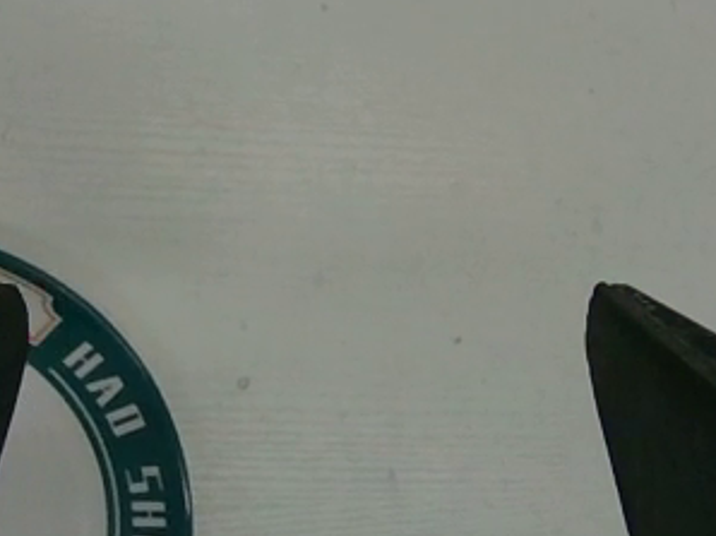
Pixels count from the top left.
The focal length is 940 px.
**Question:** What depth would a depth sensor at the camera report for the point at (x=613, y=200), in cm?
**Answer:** 39.3 centimetres

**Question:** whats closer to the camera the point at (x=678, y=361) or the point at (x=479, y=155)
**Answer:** The point at (x=678, y=361)

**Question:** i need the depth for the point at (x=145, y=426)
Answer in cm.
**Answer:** 31.5 centimetres

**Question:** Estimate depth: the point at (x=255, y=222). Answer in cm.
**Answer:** 34.0 centimetres

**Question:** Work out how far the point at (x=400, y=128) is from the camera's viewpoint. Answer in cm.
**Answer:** 35.8 centimetres

